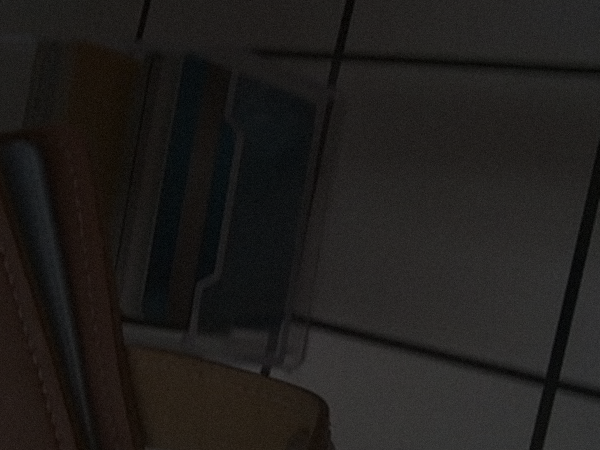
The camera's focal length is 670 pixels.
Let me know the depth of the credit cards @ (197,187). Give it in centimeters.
Around 21.7 cm.
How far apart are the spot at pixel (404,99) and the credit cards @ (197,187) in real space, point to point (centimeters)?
Around 8.2 cm.
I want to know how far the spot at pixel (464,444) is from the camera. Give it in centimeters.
Around 21.0 cm.
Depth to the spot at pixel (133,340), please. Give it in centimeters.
Around 21.1 cm.
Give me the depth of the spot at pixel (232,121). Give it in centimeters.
Around 22.4 cm.
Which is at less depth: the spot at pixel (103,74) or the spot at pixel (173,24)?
The spot at pixel (103,74).
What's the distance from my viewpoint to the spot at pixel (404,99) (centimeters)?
Around 24.3 cm.
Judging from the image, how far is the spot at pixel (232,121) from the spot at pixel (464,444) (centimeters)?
Around 13.1 cm.
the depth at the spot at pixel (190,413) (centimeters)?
Around 12.1 cm.
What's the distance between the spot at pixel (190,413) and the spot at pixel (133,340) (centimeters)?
Around 9.6 cm.
